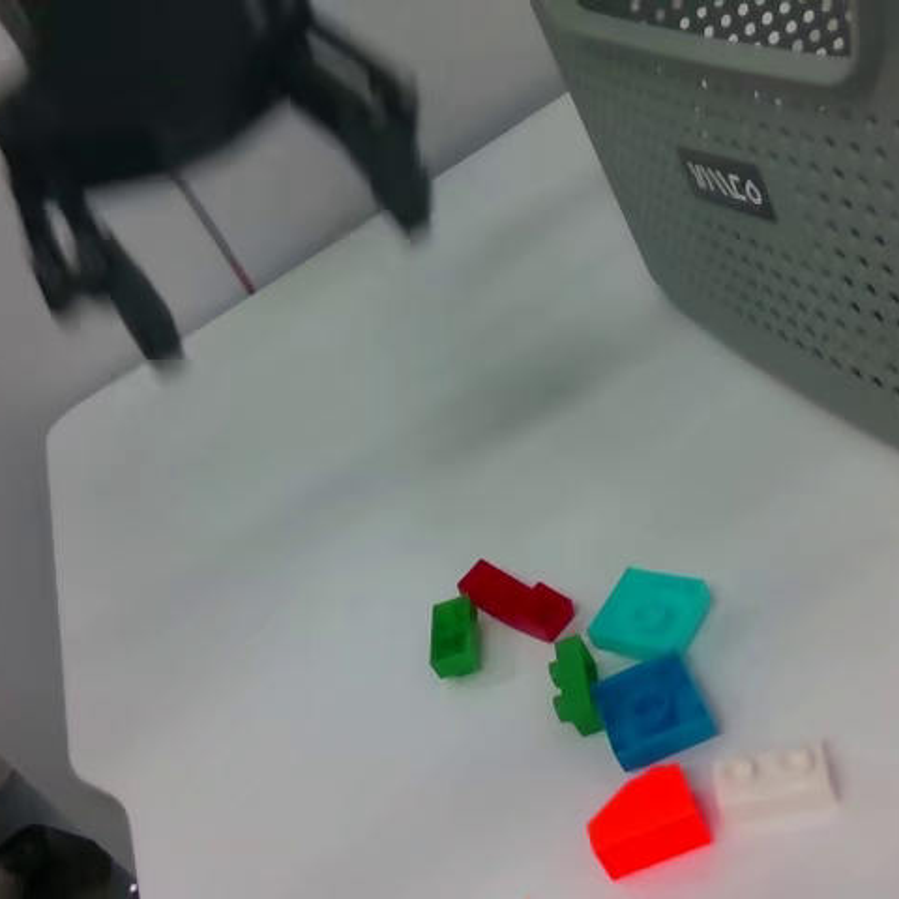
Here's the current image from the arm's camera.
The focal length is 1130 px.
Q: Scanning the photo from left to right, which object comes up first: the red block at 648,825 or the small green block at 454,618?
A: The small green block.
Q: If a gradient fades the image to black at its top edge, which of the small green block at 454,618 or the red block at 648,825 would be dimmed more?
A: The small green block.
Q: If you numbered the red block at 648,825 and the small green block at 454,618 from right to left, which would get number 1: the red block at 648,825 or the small green block at 454,618?
A: The red block.
